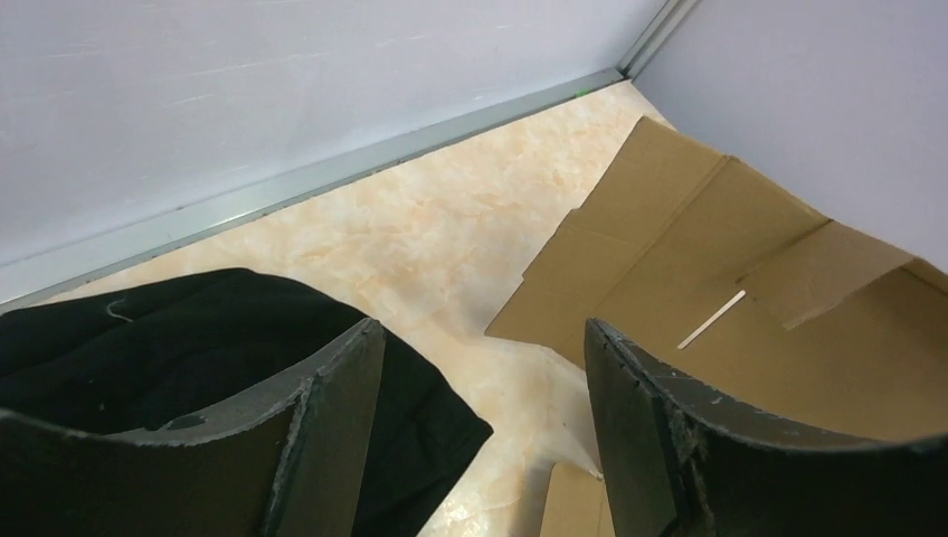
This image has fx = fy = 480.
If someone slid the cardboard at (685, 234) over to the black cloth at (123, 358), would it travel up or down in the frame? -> down
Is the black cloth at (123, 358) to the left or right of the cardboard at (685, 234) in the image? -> left
